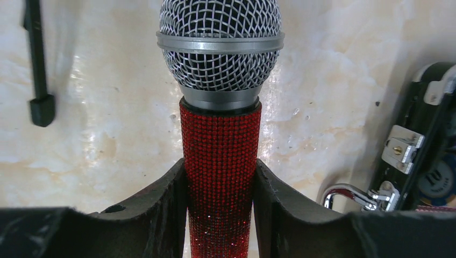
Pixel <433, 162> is 0.04 m above the work surface.
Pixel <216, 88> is 0.08 m above the work surface.
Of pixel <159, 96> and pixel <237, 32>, pixel <237, 32> is higher.
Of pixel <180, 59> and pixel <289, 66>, pixel <180, 59> is higher.
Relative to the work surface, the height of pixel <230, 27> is 0.08 m.
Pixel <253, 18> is 0.08 m above the work surface.
